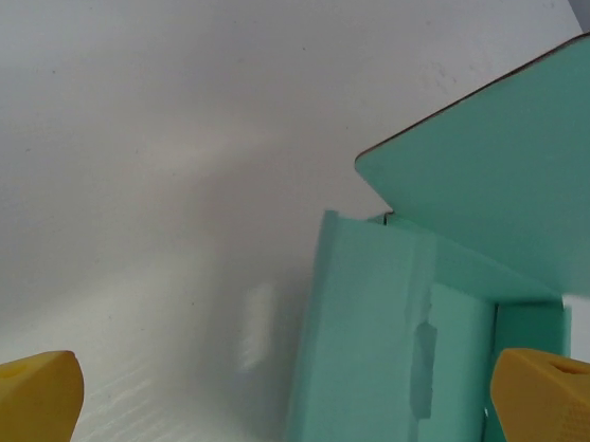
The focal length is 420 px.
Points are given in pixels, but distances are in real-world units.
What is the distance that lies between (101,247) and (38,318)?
3.4 cm

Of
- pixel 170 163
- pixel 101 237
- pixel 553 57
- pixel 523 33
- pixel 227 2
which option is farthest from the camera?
pixel 523 33

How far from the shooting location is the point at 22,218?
15.0 cm

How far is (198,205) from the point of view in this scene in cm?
19.1

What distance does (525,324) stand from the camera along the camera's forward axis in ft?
0.798

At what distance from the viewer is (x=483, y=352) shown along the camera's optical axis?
25.4cm

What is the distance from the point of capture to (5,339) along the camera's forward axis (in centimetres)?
13.9

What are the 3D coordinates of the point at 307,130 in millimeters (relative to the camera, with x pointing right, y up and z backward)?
(7, 52, -241)

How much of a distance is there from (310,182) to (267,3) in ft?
0.374

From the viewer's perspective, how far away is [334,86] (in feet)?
0.862

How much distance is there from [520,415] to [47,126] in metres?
0.182

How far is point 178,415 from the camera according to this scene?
0.537 feet

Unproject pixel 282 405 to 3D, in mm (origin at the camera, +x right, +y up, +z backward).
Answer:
(-6, -84, -189)

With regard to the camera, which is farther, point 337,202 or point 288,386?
point 337,202

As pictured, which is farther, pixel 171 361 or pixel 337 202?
pixel 337 202

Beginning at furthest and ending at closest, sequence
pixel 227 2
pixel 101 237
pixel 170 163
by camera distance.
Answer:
pixel 227 2, pixel 170 163, pixel 101 237

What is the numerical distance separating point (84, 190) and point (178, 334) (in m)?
0.071

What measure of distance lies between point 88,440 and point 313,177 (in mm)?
160

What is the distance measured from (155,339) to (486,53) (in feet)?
1.247

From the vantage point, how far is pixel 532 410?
82 mm

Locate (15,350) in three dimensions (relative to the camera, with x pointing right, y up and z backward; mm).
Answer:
(-97, -45, -139)

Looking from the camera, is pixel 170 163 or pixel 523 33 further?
pixel 523 33

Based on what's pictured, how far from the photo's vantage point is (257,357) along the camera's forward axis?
18.9 cm
